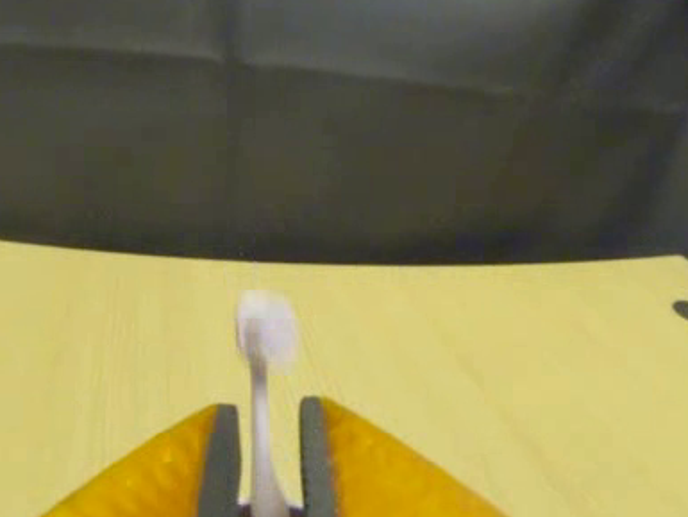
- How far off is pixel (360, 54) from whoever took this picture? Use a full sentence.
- Pixel (360, 54) is at a depth of 22.6 inches.
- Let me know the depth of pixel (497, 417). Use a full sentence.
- The estimated depth of pixel (497, 417) from the camera is 15.0 inches.
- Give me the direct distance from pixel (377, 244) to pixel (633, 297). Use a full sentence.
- Between pixel (377, 244) and pixel (633, 297), the distance is 12.3 inches.
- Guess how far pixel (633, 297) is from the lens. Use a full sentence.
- The distance from the camera to pixel (633, 297) is 23.2 inches.
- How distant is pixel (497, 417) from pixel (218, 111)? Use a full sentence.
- The segment joining pixel (218, 111) and pixel (497, 417) has a length of 16.8 inches.
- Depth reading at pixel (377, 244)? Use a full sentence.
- Pixel (377, 244) sits 27.0 inches from the camera.
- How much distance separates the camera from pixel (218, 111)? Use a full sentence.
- The camera is separated from pixel (218, 111) by 22.3 inches.
